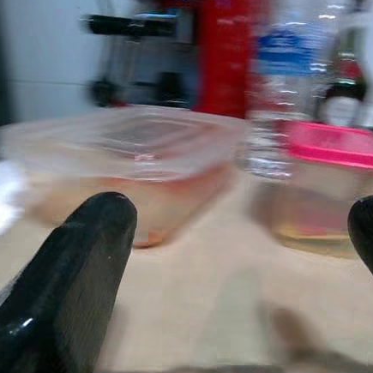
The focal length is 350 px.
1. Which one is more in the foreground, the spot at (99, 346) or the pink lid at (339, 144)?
The spot at (99, 346).
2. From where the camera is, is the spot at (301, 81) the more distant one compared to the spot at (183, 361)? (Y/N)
Y.
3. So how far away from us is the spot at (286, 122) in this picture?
Approximately 32.8 cm.
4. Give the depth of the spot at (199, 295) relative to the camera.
Approximately 17.3 cm.
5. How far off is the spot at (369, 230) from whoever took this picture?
Approximately 9.1 cm.
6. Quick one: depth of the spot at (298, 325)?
Approximately 15.4 cm.
